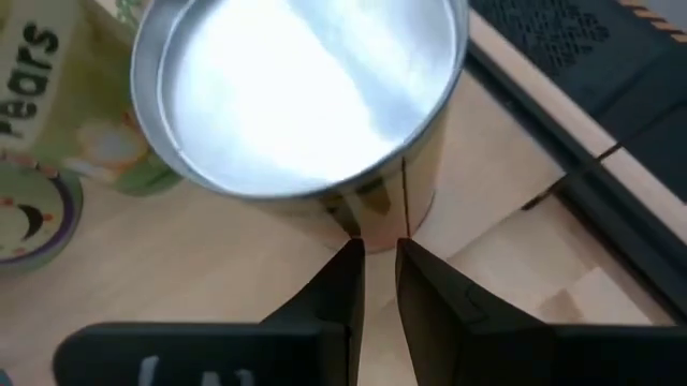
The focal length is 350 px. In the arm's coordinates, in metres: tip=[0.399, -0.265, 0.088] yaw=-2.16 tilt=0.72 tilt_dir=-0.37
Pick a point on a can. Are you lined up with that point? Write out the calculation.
Can: pixel (292, 90)
Spot straight below the gripper: (381, 255)
Gap right in the image ≈ -0.010 m
Gap up in the image ≈ 0.021 m
Image right, in the arm's axes = (cos(yaw), sin(yaw)) = (cos(-2.16), sin(-2.16)) = (-0.556, -0.831)
Image up, in the arm's axes = (-sin(yaw), cos(yaw)) = (0.831, -0.556)
Move = gap right × image right + gap up × image up = -0.010 × (-0.556, -0.831) + 0.021 × (0.831, -0.556) = (0.023, -0.003) m
Target = tip + move = (0.399, -0.265) + (0.023, -0.003) = (0.422, -0.268) m
Distance to move = √(0.023² + (-0.003)²) = 0.023 m
Lined up (within 0.02 m)? 0.023 ≥ 0.02, so no
